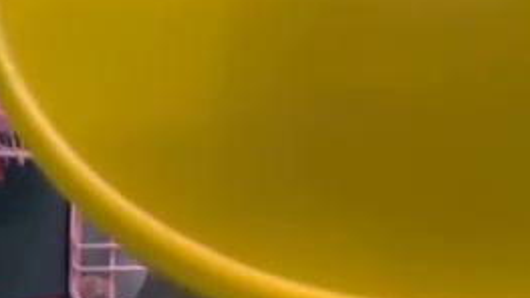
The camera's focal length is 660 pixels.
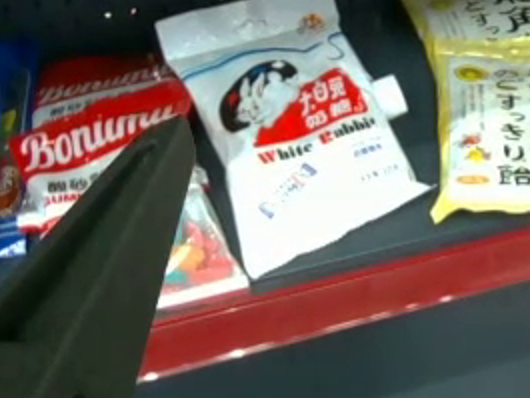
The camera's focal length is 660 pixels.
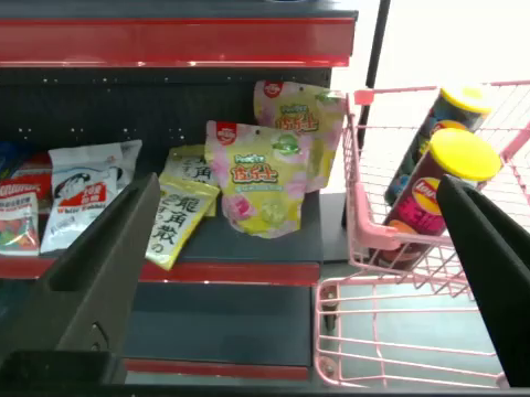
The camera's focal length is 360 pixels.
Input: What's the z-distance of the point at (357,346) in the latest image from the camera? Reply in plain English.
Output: Close to 1002 mm.
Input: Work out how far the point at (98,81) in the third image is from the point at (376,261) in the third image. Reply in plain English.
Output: ~606 mm
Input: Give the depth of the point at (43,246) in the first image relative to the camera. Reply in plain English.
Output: It's 1071 mm away.
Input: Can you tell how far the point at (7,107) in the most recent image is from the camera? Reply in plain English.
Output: About 764 mm.
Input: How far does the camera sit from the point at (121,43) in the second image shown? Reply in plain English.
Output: 615 mm, roughly.
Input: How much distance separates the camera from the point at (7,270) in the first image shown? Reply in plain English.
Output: It's about 1052 mm away.
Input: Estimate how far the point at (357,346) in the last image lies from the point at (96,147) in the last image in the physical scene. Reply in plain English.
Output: Roughly 826 mm.
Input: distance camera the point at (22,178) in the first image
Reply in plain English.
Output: It's about 1106 mm away.
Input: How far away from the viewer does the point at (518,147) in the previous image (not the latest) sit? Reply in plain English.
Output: Around 439 mm.
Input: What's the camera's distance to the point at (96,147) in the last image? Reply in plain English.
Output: That's 726 mm.
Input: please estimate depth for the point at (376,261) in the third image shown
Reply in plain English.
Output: About 481 mm from the camera.
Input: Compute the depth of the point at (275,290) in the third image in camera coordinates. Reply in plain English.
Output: It's about 995 mm away.
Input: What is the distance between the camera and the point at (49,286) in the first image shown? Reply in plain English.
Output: It's roughly 1049 mm from the lens.
